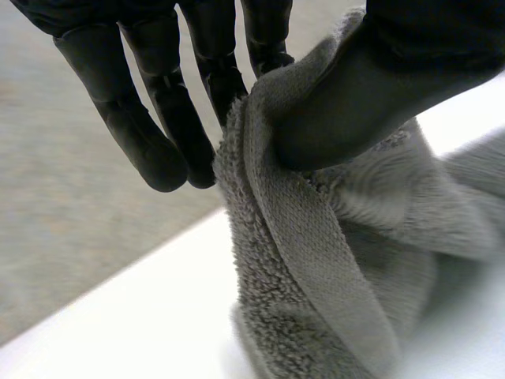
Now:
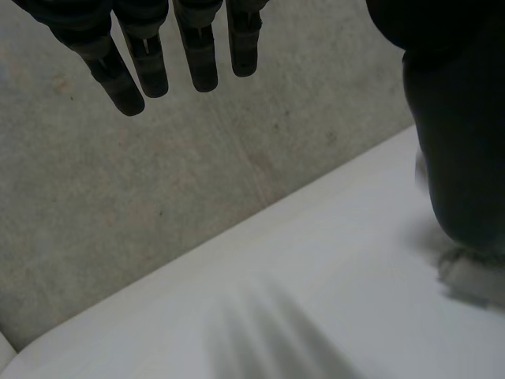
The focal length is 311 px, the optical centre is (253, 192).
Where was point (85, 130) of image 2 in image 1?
out of view
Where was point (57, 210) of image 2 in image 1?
out of view
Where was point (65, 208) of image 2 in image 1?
out of view
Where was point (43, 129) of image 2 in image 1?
out of view
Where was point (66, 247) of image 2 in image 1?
out of view
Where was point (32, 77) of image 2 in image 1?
out of view
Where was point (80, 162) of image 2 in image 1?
out of view
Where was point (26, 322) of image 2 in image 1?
out of view
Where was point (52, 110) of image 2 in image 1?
out of view
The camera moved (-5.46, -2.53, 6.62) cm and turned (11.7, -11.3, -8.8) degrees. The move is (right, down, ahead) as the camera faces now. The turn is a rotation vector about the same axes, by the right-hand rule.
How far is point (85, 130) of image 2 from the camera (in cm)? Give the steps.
In image 1: out of view, so can't triangulate
Depth: about 57.2 cm
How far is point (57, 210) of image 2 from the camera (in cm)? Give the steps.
In image 1: out of view, so can't triangulate
Depth: about 55.6 cm
